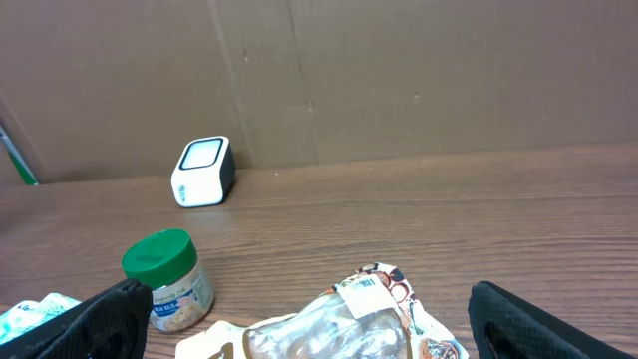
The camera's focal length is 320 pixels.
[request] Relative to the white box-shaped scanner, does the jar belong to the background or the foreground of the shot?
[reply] The foreground
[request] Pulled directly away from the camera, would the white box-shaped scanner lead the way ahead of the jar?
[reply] Yes
